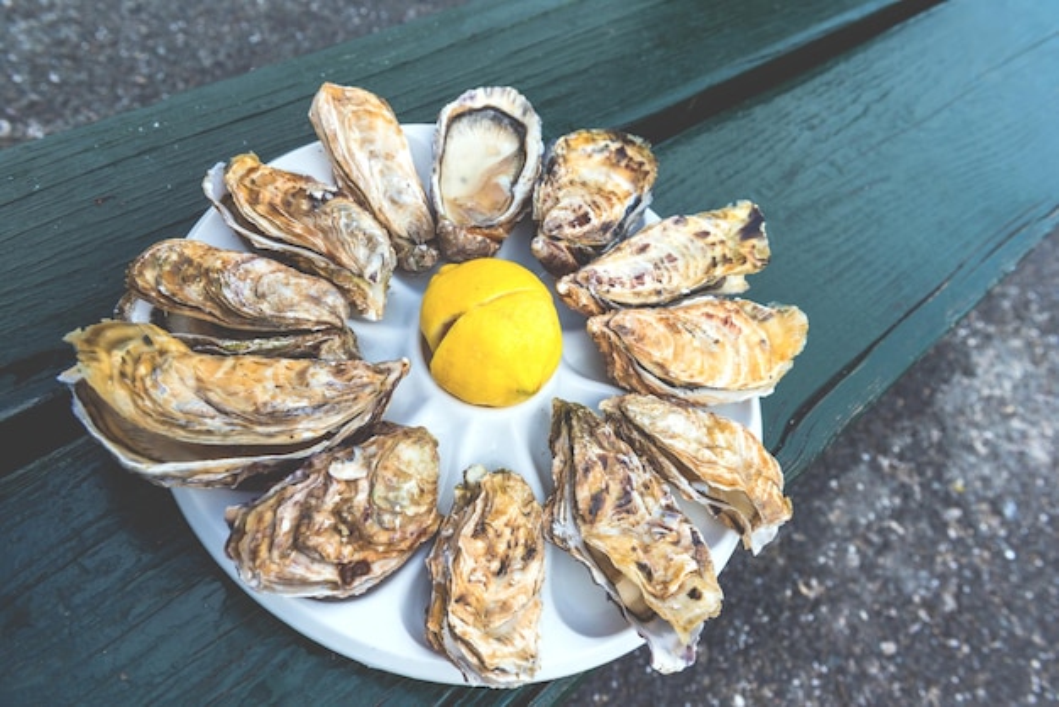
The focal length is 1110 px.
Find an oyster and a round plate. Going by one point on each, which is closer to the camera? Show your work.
Oyster: at (215, 403), depth ~ 45.3 cm
Round plate: at (462, 445), depth ~ 52.0 cm
Compare the depths: 45.3 < 52.0
Closer: oyster
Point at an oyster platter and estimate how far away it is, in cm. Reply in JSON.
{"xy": [422, 464], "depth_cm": 48.0}
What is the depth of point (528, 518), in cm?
48.6
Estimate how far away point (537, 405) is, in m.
0.539
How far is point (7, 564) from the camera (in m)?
0.481
